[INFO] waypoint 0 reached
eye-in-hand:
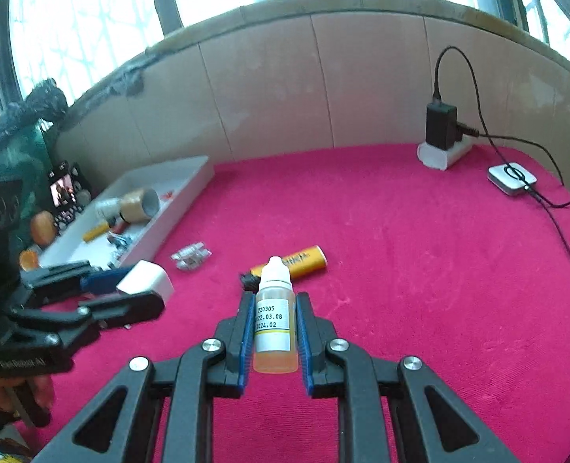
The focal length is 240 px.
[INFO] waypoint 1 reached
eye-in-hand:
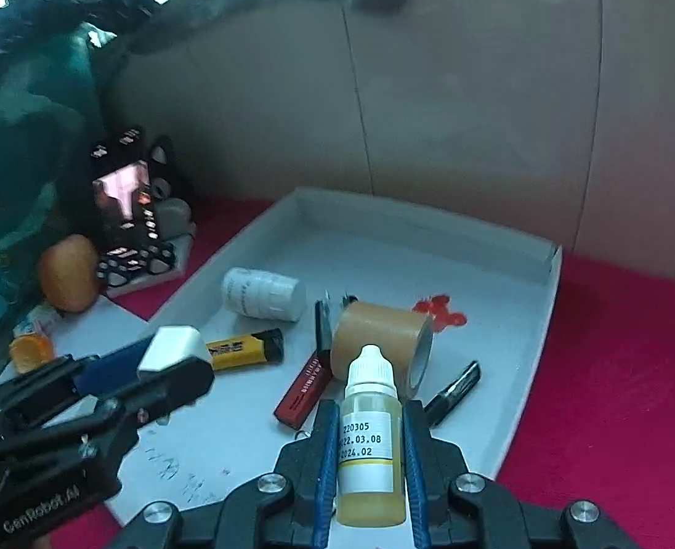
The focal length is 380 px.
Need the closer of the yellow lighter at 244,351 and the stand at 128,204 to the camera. The yellow lighter.
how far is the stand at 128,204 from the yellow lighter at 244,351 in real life Approx. 230 mm.
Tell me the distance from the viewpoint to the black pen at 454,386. Approx. 214 mm.
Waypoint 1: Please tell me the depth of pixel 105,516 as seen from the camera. Approx. 190 mm.
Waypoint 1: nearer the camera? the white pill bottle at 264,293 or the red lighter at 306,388 The red lighter.
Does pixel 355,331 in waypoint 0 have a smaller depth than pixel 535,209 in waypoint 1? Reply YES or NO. YES.
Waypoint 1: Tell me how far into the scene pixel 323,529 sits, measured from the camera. Approx. 68 mm.
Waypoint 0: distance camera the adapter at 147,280 Approx. 133 mm.
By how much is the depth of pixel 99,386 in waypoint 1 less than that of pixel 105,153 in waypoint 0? 307 mm.
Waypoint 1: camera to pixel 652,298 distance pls Approx. 234 mm.
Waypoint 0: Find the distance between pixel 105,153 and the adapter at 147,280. Approx. 547 mm.
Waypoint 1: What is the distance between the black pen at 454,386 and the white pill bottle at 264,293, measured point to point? Approx. 148 mm.
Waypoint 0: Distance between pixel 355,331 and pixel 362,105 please Approx. 360 mm.
